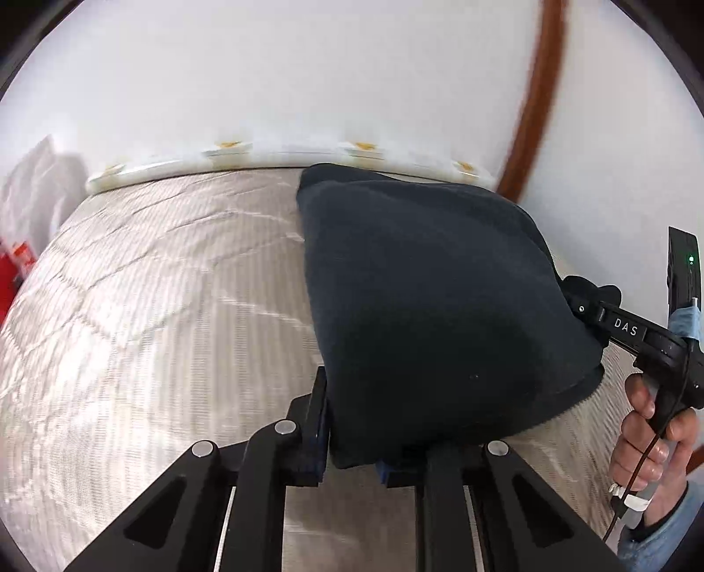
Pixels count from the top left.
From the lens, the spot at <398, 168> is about 46.9 cm away.
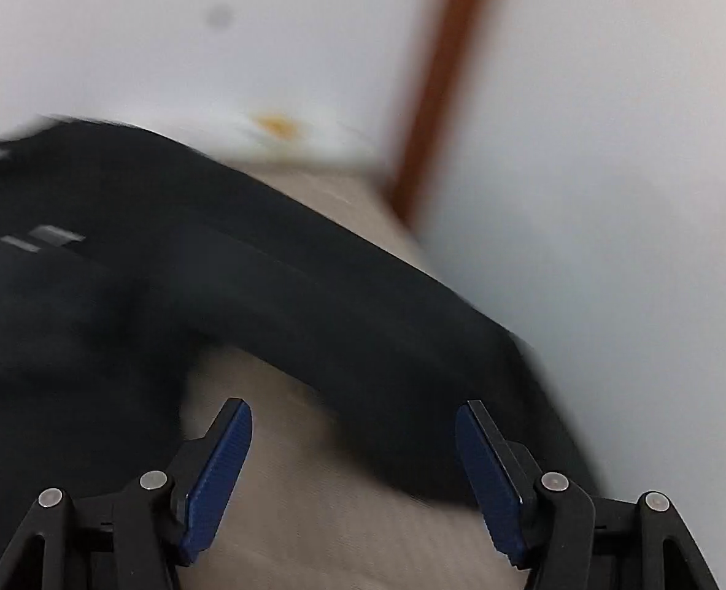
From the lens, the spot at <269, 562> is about 14.8 cm away.
